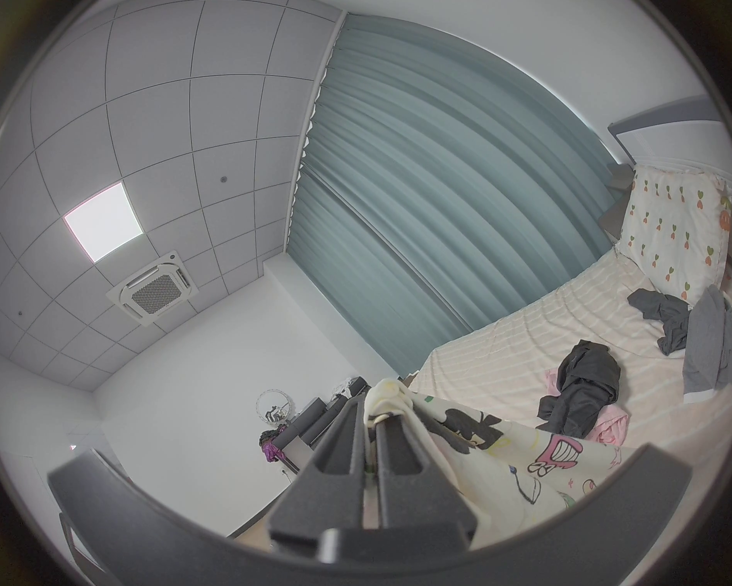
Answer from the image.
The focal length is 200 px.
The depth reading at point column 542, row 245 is 3.4 feet.
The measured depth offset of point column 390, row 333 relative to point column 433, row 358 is 3.1 feet.
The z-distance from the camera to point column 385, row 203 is 5.5 feet.
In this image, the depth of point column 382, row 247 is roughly 6.4 feet.
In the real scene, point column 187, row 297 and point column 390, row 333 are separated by 9.4 feet, point to point.
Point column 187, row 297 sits 7.2 feet from the camera.
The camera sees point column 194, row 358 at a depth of 7.6 feet.
